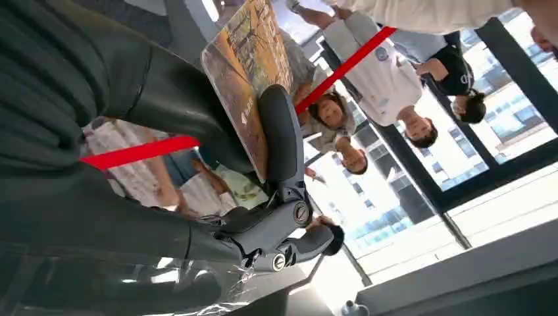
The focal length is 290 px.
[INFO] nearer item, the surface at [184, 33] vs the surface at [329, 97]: The surface at [184, 33]
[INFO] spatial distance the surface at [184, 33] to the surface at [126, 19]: 0.4 m
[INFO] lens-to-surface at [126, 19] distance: 1.5 m
